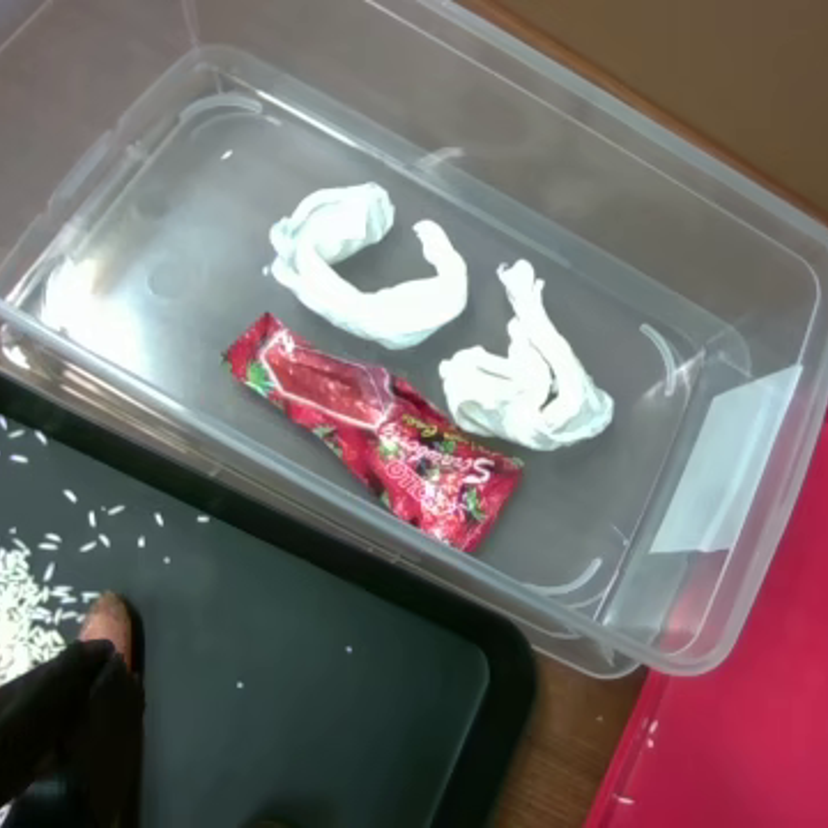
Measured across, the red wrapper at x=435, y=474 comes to 0.04 m.
